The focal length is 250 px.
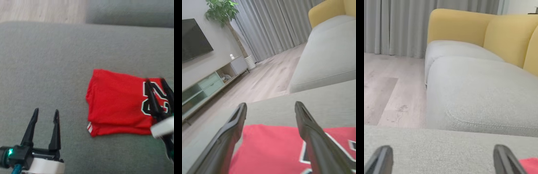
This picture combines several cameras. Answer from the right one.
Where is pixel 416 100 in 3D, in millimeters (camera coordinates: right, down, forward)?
(-250, 101, 1839)

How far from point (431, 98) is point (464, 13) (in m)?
2.055

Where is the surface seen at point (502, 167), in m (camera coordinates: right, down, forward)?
(0.019, 0.030, 0.091)

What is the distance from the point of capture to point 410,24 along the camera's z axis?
12.259ft

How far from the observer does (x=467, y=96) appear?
2.594 ft

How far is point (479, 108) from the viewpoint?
2.307 ft

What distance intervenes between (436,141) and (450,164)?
0.085 meters

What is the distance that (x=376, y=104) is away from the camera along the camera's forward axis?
1.669 metres

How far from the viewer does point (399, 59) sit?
11.557ft

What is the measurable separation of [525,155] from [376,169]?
0.345m

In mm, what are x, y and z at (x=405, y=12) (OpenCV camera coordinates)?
(-635, -1005, 3695)

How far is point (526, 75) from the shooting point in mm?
1228

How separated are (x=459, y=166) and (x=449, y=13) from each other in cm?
273.9

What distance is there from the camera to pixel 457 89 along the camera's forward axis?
878 millimetres

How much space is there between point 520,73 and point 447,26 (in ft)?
5.925

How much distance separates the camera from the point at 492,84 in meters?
0.923

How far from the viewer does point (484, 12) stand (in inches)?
150.19
